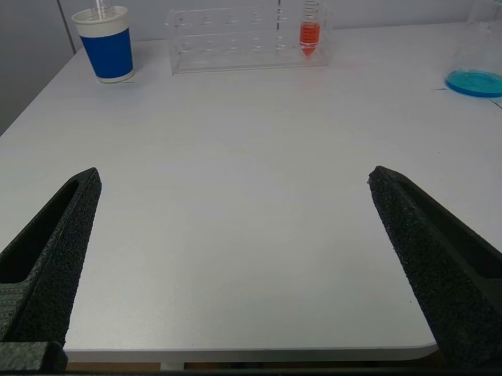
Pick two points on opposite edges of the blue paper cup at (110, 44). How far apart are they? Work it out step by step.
Real span ≈ 6.4 cm
Edge pixels: (85, 47), (130, 42)
Span in the image = √((130 - 85)² + (47 - 42)²) = 45 px
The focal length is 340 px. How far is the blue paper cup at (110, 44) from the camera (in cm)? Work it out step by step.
Distance = focal length × real span / span in the image = 340 × 6.4 / 45 = 48.4 cm
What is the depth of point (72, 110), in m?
0.459
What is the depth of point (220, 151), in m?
0.360
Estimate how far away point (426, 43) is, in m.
0.547
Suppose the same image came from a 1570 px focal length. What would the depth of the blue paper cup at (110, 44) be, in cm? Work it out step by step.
Distance = focal length × real span / span in the image = 1570 × 6.4 / 45 = 223.3 cm
